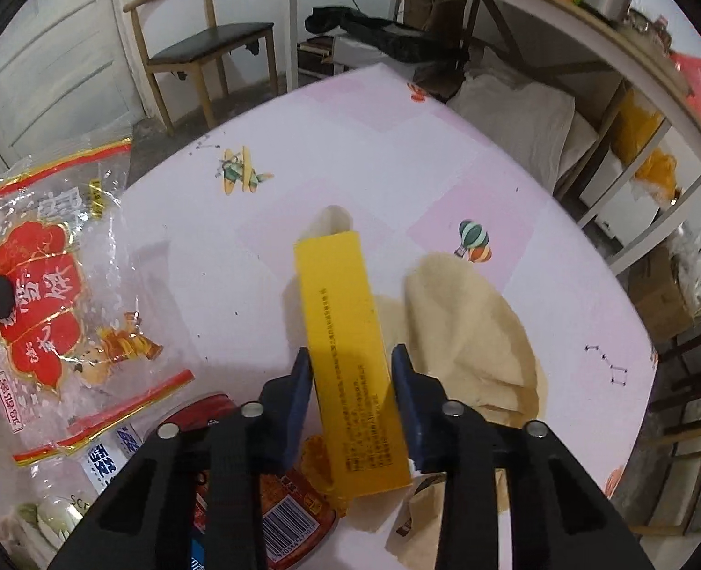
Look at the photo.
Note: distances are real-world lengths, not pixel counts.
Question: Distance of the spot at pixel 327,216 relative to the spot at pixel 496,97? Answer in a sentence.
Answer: From the spot at pixel 496,97 to the spot at pixel 327,216 it is 33.9 in.

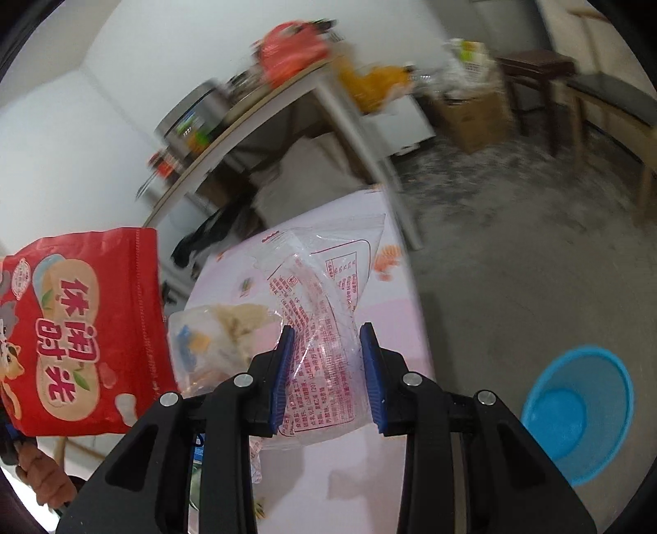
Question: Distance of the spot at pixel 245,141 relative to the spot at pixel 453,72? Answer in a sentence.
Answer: From the spot at pixel 453,72 to the spot at pixel 245,141 it is 54.0 in.

